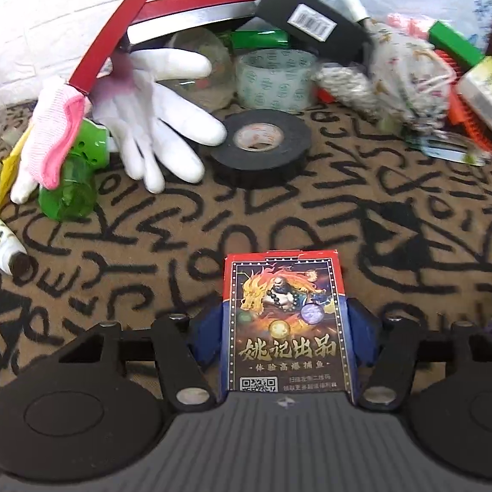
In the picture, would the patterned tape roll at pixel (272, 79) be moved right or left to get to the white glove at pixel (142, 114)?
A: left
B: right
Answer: A
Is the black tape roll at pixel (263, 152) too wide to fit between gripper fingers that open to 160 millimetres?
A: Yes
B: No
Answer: B
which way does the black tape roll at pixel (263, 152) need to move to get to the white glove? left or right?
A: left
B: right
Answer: A
